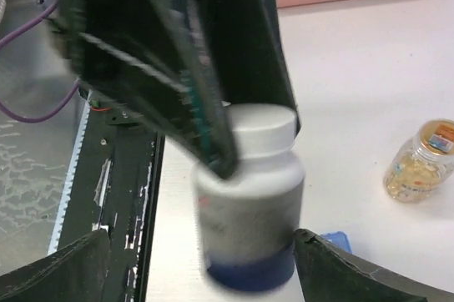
Q1. Estimate the distance from the fingertips to the bottle @ (249, 212). Report lengths in centimeters.
A1. 3.0 cm.

